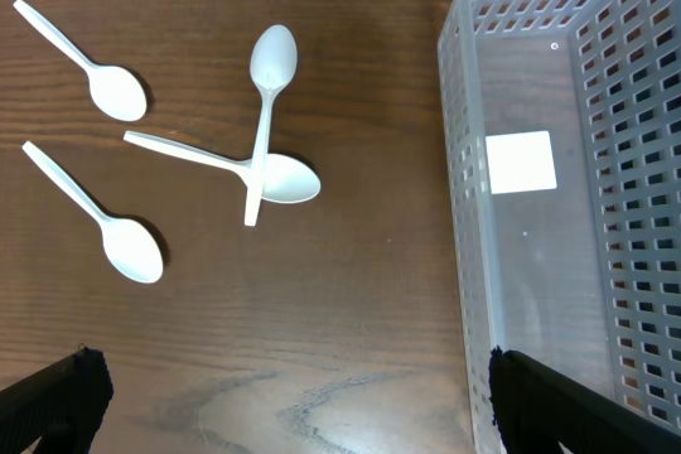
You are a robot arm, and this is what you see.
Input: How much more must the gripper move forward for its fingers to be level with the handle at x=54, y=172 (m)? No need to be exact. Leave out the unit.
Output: 0.25
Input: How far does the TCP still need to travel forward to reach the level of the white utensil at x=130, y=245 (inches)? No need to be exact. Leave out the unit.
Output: 8
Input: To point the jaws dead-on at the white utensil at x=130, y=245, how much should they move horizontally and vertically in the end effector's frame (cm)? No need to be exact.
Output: left 13 / down 8
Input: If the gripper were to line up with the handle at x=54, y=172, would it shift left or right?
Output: left
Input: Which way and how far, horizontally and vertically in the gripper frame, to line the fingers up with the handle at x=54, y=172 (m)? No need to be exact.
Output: left 0.20 / down 0.04
